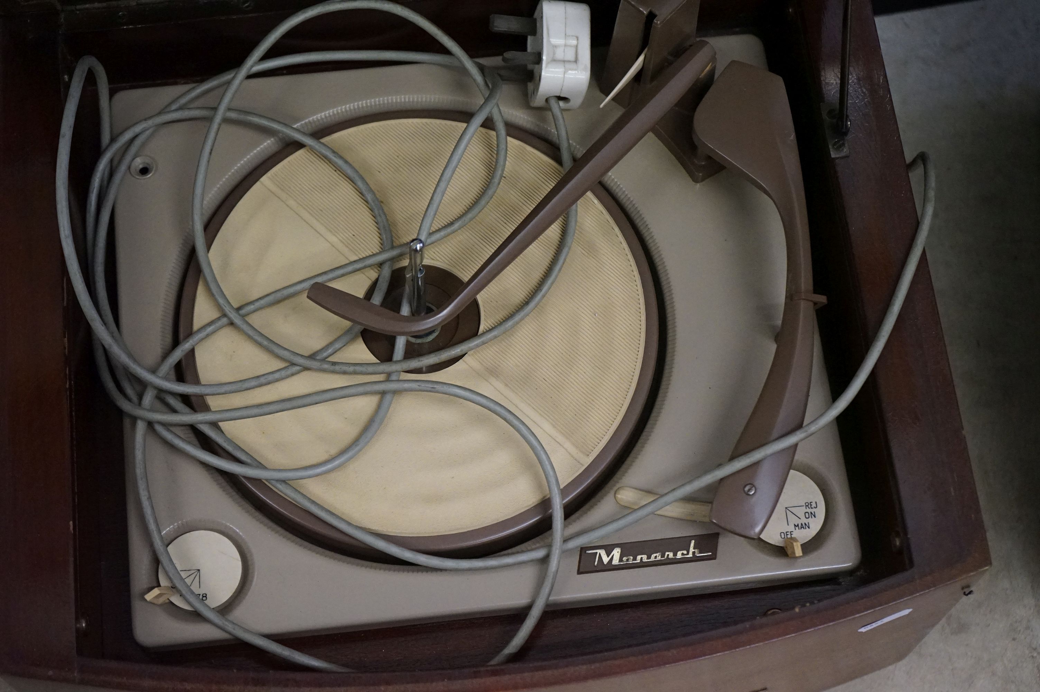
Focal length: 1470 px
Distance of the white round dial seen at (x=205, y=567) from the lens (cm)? 64.2cm
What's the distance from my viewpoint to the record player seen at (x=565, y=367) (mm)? 678mm
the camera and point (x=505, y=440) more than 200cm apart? No
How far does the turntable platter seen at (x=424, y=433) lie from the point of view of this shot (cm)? 66.2cm
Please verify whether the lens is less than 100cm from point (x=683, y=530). Yes
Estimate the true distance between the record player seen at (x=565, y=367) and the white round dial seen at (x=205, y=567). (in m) 0.185m
